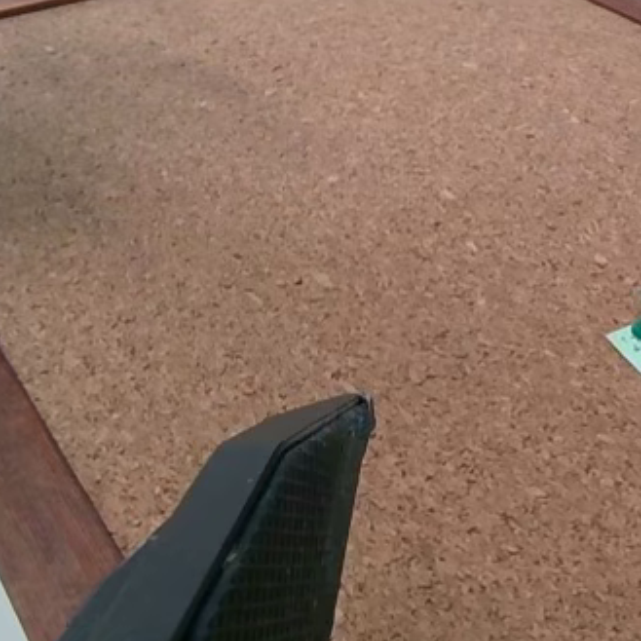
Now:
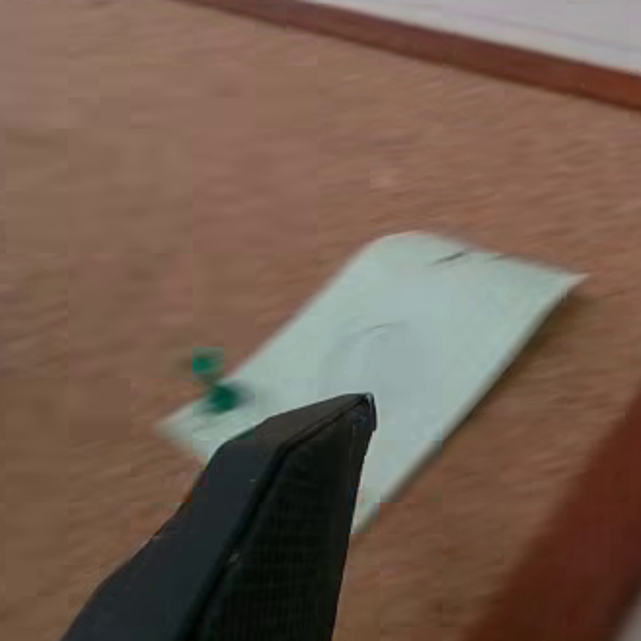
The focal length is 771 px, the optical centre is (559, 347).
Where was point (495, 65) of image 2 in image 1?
out of view
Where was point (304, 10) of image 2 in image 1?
out of view
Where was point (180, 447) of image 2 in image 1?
[617, 360]
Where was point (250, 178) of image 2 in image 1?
[638, 154]
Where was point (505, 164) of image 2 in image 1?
out of view
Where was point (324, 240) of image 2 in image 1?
out of view
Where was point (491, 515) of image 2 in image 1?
out of view
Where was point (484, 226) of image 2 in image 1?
out of view
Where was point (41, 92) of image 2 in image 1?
[444, 36]
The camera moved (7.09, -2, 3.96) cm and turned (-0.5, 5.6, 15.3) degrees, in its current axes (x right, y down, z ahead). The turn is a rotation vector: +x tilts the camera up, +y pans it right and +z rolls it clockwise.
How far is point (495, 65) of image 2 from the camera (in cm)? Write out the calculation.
In image 1: out of view, so can't triangulate
Depth ≈ 25.2 cm
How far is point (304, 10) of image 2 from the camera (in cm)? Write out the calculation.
In image 1: out of view, so can't triangulate
Depth ≈ 29.5 cm
